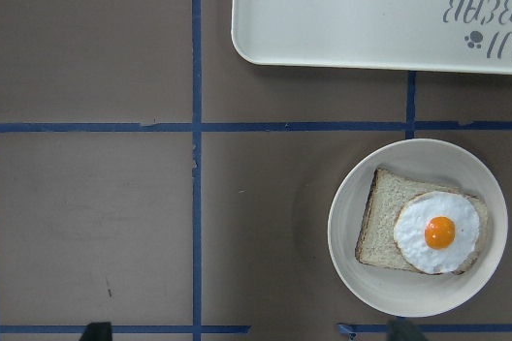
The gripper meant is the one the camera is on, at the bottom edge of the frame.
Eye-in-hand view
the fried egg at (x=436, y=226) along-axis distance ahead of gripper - 0.325 meters
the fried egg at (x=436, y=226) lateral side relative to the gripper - right
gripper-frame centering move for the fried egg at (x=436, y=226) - right: 0.234 meters; down: 0.036 meters
